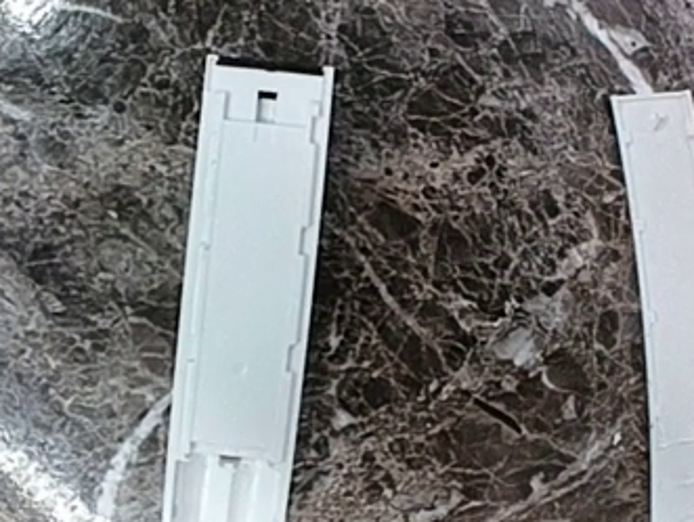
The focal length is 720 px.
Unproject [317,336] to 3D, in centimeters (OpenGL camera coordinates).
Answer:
(-0.7, -1.9, -18.3)

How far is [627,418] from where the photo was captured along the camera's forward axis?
198 millimetres

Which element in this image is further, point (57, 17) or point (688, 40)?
point (688, 40)

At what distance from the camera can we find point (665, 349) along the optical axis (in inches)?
7.73

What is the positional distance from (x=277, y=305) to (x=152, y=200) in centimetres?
4.6

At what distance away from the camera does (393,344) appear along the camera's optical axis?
0.186m

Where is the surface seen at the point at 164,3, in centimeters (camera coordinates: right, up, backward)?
(-4.6, 6.9, -17.7)

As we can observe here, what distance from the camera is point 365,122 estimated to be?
0.608 feet

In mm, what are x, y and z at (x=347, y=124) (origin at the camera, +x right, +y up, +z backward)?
(0, 35, -185)

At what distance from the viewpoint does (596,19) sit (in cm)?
19.6

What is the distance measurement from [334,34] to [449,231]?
2.36 inches

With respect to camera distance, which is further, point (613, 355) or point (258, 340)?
point (613, 355)

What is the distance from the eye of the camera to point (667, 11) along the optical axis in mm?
201

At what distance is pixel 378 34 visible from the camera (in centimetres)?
18.6

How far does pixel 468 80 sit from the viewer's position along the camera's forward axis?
190 millimetres

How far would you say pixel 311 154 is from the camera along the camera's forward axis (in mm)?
159

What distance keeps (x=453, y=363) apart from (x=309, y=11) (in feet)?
0.329

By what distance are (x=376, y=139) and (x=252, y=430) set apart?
80mm

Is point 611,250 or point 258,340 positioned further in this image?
point 611,250

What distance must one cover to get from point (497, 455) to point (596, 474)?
0.108 ft

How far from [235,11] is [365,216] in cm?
6.4
